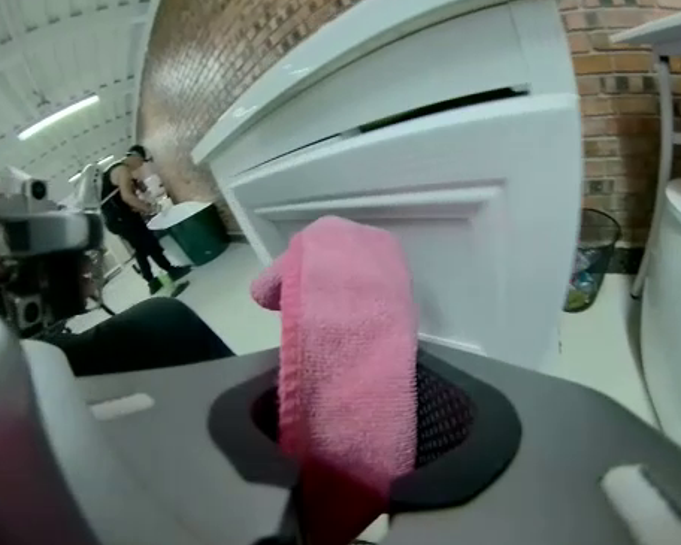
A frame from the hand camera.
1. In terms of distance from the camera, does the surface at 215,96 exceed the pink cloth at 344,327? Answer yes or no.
Yes
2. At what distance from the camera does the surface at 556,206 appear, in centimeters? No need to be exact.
Approx. 6 centimeters
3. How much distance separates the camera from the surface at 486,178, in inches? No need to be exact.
Approx. 3 inches
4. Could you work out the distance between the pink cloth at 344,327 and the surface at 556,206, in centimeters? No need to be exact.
Approx. 10 centimeters
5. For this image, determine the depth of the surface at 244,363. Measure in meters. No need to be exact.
Approx. 0.08 meters
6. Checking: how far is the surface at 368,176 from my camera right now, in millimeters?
Approx. 114 millimeters
